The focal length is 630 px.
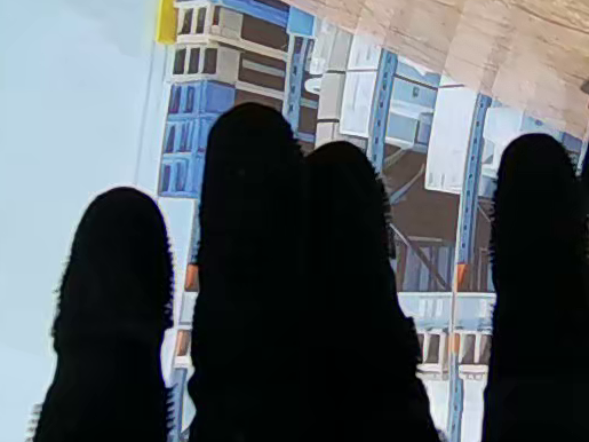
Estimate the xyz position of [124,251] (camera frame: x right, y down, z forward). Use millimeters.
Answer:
(-29, 5, 112)

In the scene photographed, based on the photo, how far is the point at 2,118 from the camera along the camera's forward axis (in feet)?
1.318

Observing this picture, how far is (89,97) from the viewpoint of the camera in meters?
0.429

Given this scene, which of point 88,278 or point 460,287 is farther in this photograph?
point 460,287

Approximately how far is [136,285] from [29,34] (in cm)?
34.6

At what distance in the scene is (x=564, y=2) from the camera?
1.028 ft

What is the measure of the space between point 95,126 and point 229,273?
0.360 meters

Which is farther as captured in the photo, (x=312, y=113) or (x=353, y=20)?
(x=312, y=113)

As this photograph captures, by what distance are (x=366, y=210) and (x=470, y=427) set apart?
0.674 metres

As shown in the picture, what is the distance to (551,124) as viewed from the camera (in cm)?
67.4

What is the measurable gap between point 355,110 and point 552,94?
180 mm

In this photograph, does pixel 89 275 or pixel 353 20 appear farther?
pixel 353 20

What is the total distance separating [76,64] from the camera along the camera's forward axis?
1.379 feet

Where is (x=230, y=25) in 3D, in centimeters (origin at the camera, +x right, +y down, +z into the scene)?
(-4.8, -15.0, 47.8)

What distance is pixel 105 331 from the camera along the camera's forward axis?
0.108 metres

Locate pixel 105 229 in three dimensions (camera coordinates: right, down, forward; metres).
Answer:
(-0.032, 0.001, 0.113)

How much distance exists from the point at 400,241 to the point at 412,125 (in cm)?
11.5

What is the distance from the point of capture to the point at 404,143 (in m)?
0.600

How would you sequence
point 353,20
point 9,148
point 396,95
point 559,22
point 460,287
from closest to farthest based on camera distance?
point 559,22
point 9,148
point 353,20
point 396,95
point 460,287

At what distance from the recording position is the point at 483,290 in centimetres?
70.1

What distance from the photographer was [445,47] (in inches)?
18.69

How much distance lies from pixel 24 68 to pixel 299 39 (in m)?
0.211

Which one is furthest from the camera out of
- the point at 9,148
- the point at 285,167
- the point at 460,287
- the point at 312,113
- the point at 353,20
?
the point at 460,287
